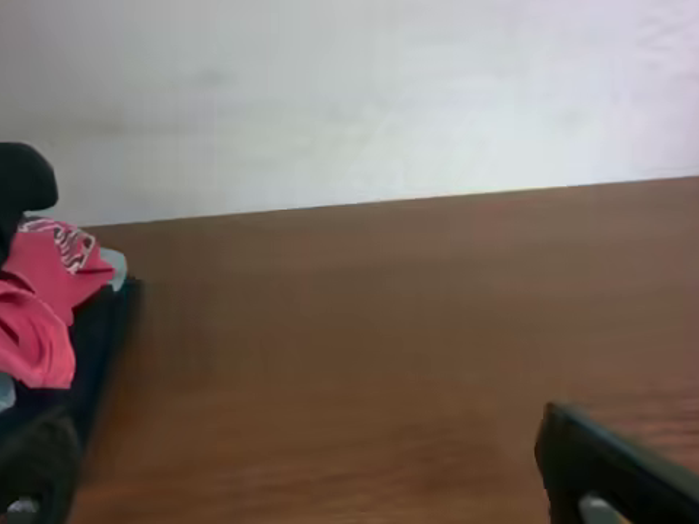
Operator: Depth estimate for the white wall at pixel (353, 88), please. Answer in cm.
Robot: 56.2 cm.
